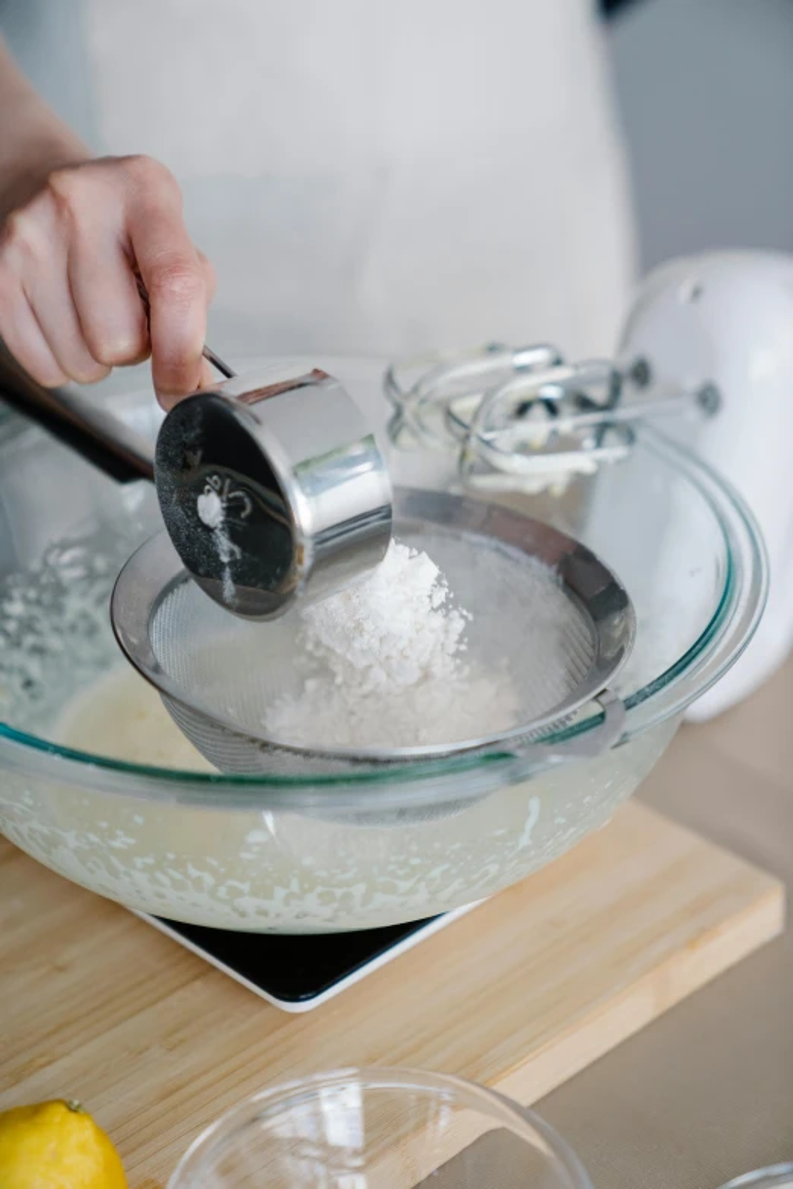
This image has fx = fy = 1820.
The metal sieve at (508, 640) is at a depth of 64.5 centimeters.
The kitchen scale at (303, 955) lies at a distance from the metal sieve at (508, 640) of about 13.1 centimeters.
